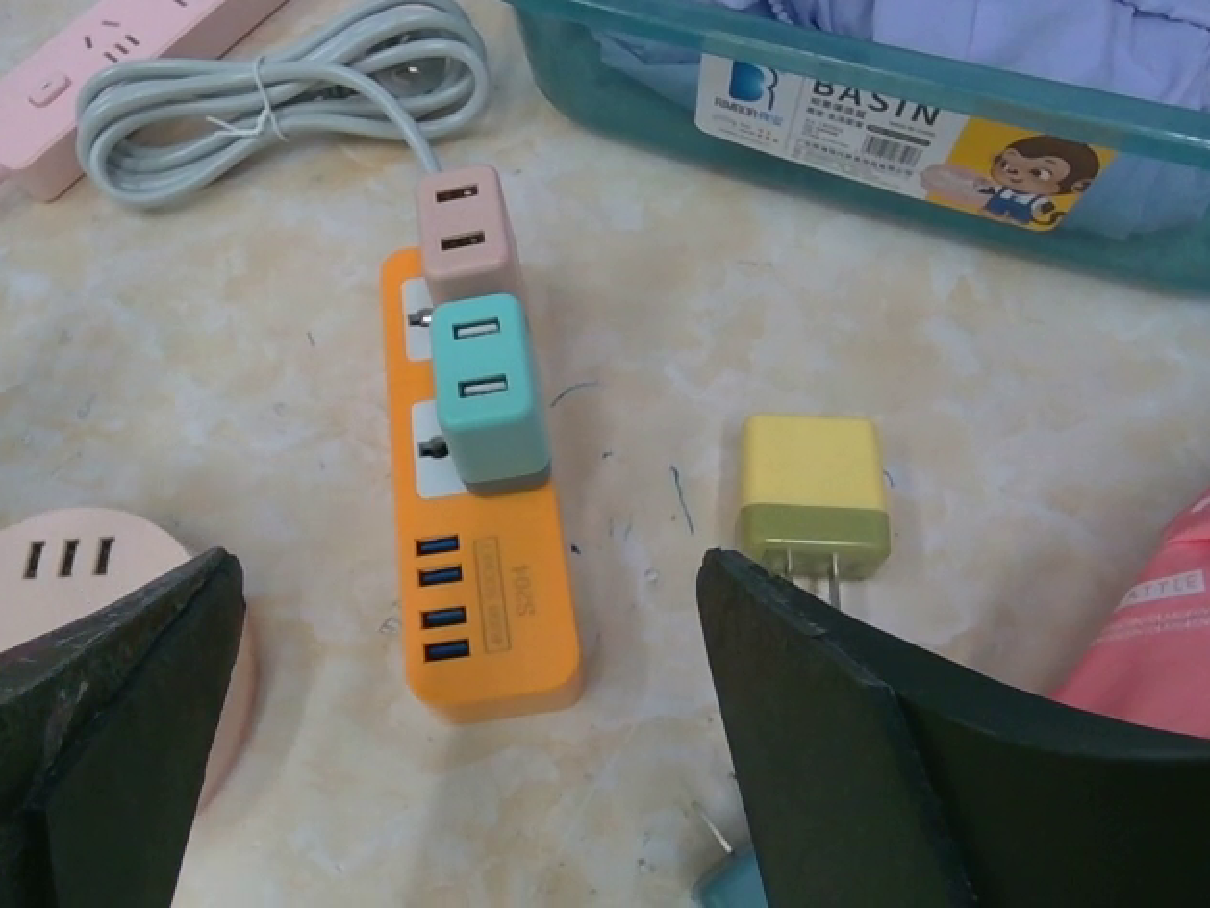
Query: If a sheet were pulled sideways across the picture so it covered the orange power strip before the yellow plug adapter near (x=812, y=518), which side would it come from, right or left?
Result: left
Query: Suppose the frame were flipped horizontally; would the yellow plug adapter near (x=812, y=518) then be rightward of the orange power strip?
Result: no
